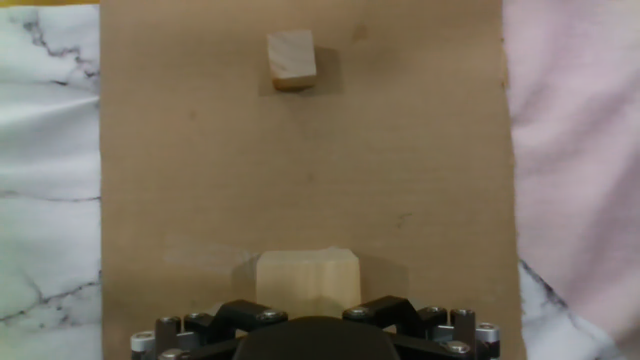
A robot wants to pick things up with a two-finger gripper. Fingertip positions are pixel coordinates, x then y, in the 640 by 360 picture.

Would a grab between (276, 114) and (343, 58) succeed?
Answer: No

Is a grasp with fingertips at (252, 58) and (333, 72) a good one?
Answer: Yes

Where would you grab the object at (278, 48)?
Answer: [[256, 67], [328, 64]]

